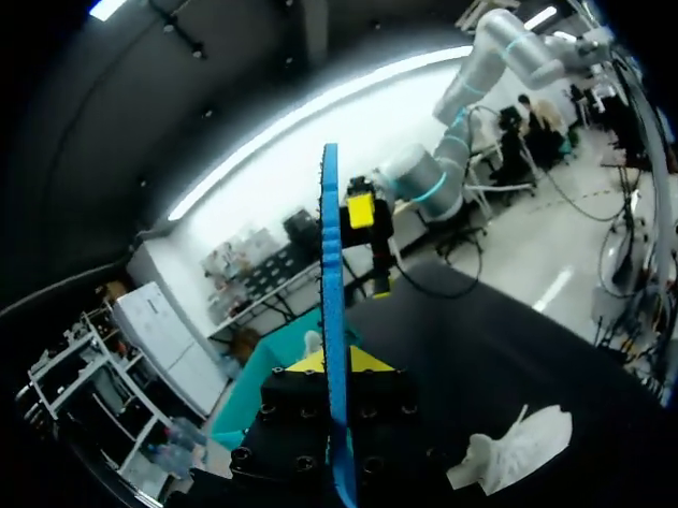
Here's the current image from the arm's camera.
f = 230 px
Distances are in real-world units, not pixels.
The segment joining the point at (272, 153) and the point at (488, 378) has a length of 11 feet.
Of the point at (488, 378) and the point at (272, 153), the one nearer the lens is the point at (488, 378).
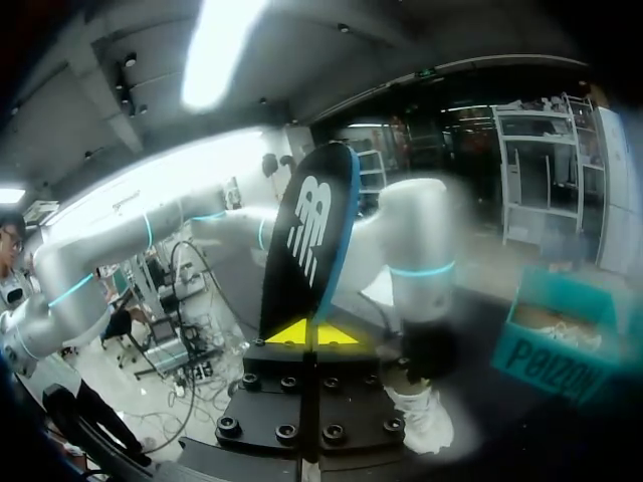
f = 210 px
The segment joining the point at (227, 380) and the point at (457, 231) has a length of 11 feet.
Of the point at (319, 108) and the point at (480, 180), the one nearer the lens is the point at (480, 180).
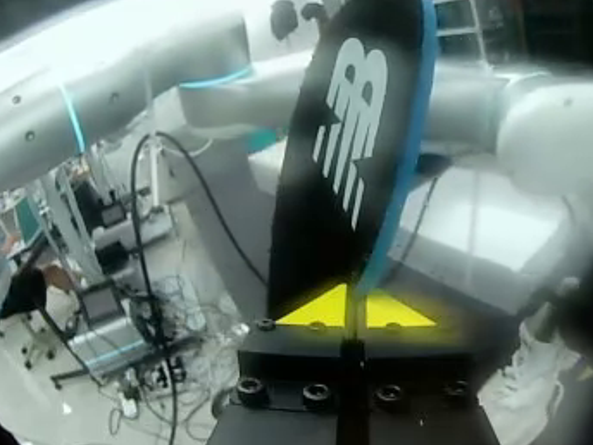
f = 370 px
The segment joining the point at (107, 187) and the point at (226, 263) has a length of 10 feet.
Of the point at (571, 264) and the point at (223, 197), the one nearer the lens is the point at (571, 264).
